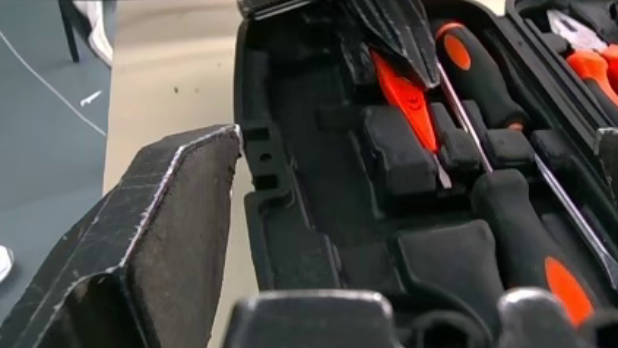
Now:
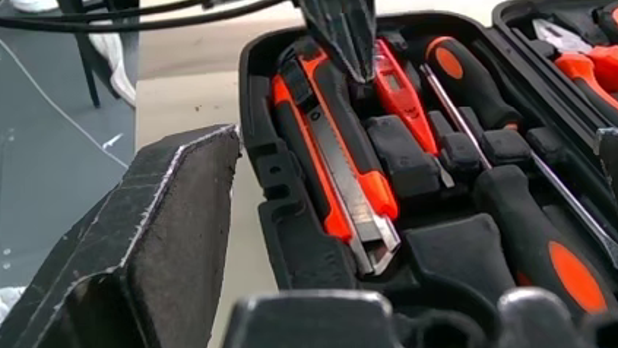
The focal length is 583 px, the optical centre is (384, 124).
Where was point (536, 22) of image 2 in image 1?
[551, 14]
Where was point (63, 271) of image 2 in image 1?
on the gripper
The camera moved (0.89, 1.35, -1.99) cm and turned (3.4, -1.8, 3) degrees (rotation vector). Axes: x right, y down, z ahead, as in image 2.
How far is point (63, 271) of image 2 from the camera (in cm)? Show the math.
Same point in image 1: it moves with the camera, so can't triangulate
Depth by eye ~ 5.8 cm
